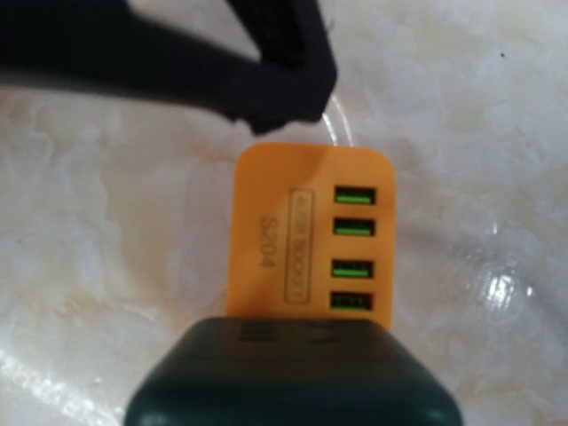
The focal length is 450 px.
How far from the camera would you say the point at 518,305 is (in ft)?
0.533

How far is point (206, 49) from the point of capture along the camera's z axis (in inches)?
2.50

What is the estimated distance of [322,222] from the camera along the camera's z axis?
130 mm

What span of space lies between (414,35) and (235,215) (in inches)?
4.29

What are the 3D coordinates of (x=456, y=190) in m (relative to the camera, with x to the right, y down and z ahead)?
(0.068, -0.009, 0.166)

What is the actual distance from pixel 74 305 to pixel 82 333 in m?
0.010

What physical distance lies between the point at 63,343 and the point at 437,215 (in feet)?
0.480

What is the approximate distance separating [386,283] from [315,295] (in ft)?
0.069

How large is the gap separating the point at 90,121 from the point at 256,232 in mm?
84

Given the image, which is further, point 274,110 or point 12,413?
point 12,413

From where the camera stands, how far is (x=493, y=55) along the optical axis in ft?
0.572

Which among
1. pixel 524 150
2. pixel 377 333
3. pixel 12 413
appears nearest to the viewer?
pixel 377 333

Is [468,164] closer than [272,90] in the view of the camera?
No

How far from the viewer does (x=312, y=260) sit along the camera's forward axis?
0.128 meters

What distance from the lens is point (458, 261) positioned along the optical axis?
0.535 ft

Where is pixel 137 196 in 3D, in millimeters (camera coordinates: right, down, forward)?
(-52, -6, 160)

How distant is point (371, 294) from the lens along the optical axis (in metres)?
0.128

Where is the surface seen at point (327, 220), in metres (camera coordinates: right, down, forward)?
(0.014, 0.002, 0.130)

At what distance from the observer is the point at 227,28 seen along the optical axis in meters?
0.169

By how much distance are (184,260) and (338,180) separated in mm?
63

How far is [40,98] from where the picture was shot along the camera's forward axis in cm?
16.2

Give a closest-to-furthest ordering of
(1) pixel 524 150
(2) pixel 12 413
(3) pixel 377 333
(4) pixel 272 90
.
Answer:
(4) pixel 272 90 → (3) pixel 377 333 → (2) pixel 12 413 → (1) pixel 524 150
